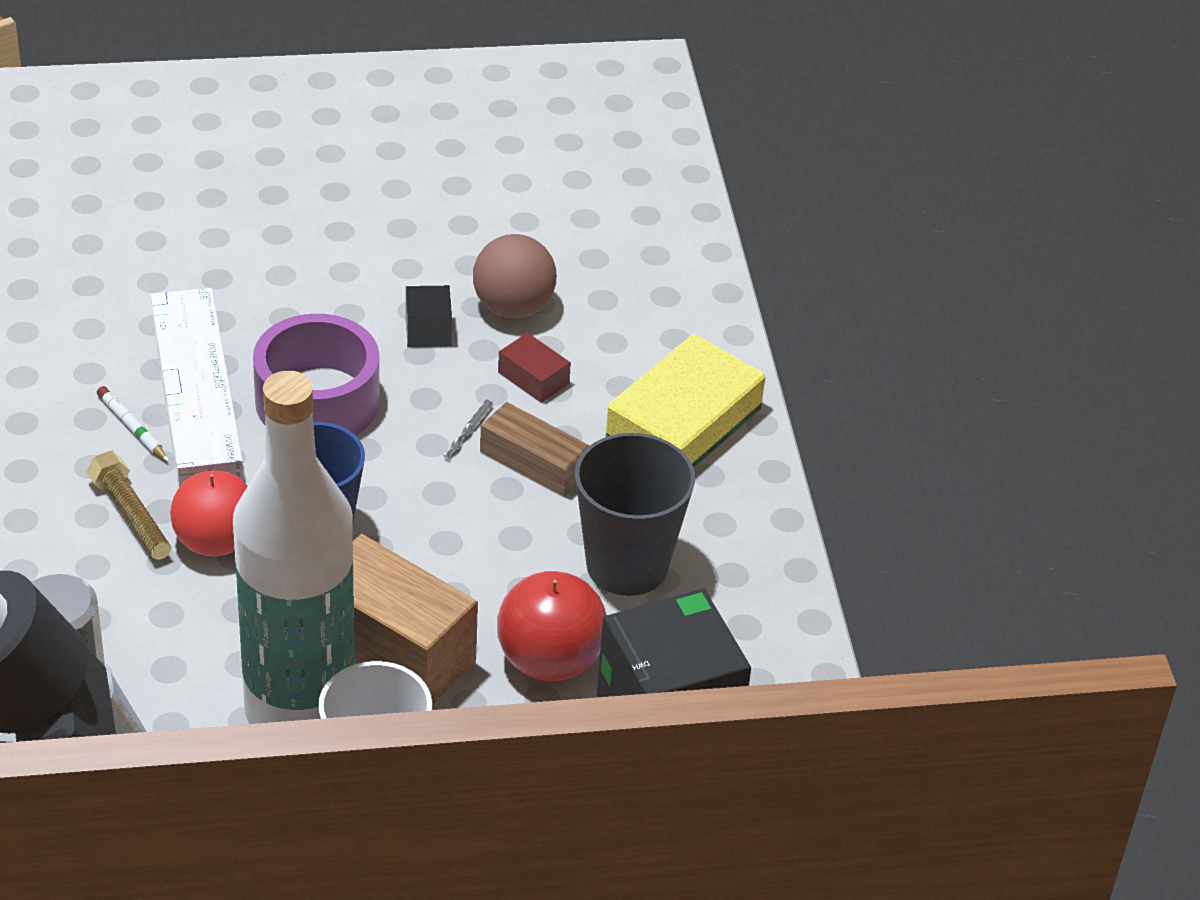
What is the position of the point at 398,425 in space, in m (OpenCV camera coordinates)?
(-0.154, -0.019, 2.063)

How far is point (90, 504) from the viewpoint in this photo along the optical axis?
1.988m

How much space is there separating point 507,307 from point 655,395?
15.3 centimetres

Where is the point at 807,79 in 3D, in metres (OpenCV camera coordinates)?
(0.286, -0.511, 3.732)

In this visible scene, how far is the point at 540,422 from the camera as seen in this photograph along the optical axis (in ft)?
6.660

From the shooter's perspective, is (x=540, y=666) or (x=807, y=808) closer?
(x=807, y=808)

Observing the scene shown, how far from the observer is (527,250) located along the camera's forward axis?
2.117 m

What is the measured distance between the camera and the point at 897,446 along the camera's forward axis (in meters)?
3.227

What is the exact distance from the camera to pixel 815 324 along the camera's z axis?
337.4cm

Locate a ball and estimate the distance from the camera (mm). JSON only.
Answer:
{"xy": [514, 276], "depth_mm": 2109}

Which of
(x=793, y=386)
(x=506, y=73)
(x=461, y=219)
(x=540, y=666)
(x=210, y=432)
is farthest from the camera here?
(x=793, y=386)

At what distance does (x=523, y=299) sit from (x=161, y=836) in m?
0.910

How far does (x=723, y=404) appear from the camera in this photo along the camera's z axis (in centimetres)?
204.6

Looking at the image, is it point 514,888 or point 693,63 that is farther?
point 693,63

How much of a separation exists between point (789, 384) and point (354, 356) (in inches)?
50.51

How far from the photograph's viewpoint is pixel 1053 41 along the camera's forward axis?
3826mm

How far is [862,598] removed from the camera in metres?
3.049

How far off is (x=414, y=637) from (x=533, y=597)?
3.46 inches
